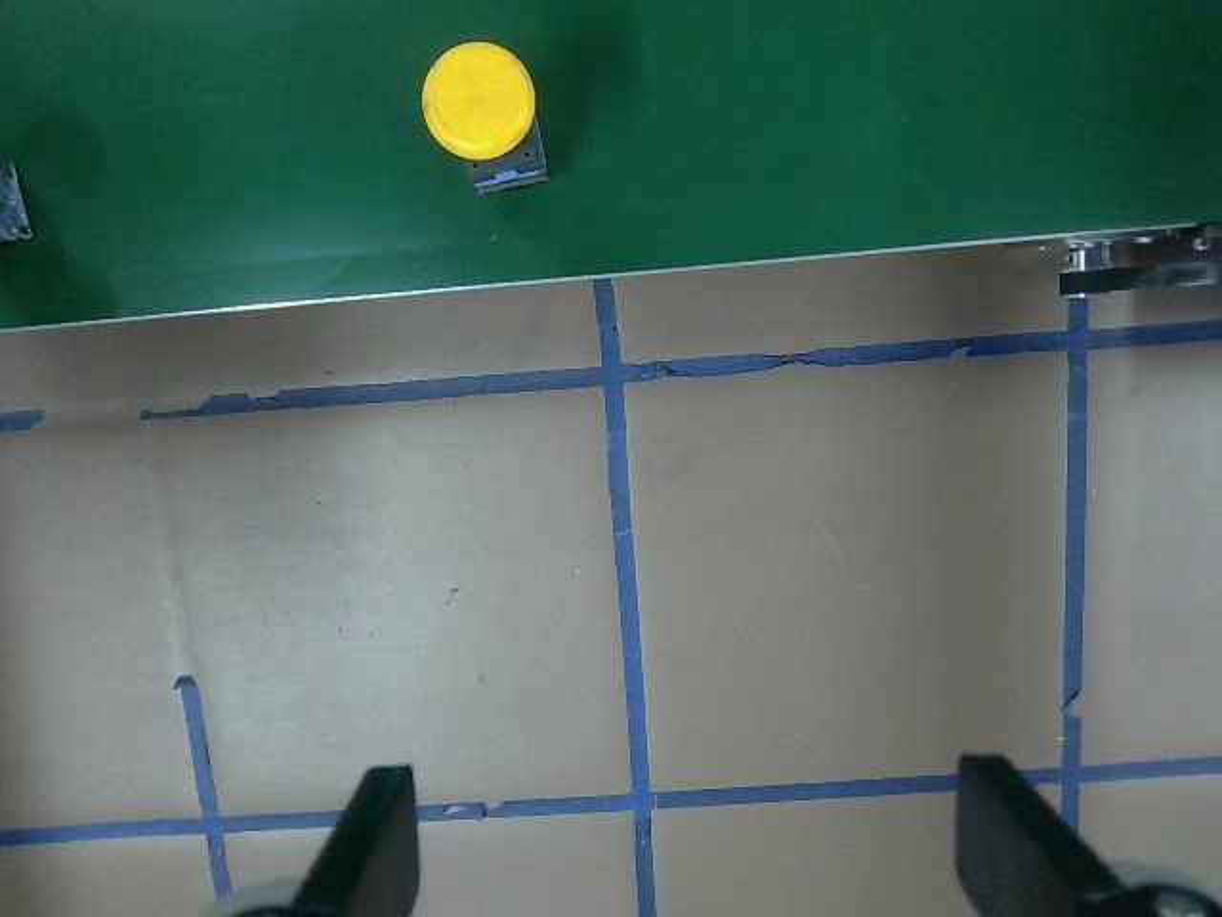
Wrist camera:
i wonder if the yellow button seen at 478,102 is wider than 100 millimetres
no
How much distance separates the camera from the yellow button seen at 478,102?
Looks like 32.8 centimetres.
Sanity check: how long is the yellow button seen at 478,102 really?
Roughly 5.8 centimetres.
